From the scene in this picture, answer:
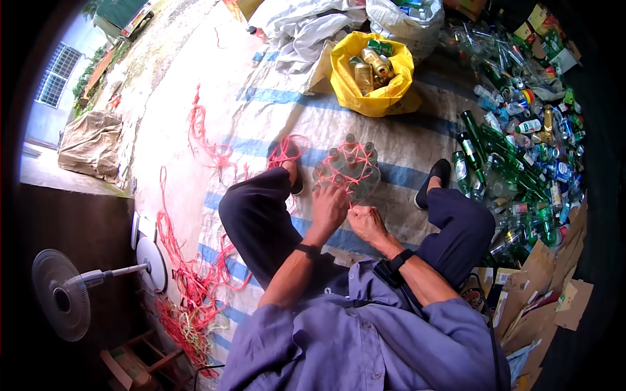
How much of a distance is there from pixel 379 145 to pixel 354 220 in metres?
0.48

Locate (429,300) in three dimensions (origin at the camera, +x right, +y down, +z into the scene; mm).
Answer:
(208, 211, 329)

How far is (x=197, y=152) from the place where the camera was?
3.162 feet

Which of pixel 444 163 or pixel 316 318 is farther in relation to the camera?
pixel 444 163

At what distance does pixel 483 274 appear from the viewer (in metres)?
0.60

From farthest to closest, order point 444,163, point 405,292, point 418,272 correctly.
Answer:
point 444,163, point 405,292, point 418,272

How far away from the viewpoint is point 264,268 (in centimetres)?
42.0

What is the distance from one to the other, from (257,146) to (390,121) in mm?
643

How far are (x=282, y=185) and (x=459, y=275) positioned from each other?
1.771ft

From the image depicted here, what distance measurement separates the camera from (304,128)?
87.9cm

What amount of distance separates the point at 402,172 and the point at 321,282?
0.58 m

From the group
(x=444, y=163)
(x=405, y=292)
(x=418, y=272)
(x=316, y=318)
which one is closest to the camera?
(x=316, y=318)

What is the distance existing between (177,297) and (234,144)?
103.0 centimetres

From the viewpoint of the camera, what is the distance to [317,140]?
86.4cm

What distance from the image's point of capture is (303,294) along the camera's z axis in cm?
39.5

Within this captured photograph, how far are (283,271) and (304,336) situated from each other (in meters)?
0.19

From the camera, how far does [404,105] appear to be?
784mm

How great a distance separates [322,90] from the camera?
0.90 metres

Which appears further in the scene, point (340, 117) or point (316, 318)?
point (340, 117)

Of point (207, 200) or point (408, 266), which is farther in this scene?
point (207, 200)

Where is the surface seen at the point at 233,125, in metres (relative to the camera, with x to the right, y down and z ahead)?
(-0.488, -0.370, 0.933)

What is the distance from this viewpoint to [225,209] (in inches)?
16.41

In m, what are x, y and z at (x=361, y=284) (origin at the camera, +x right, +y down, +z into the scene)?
(0.075, 0.193, 0.403)
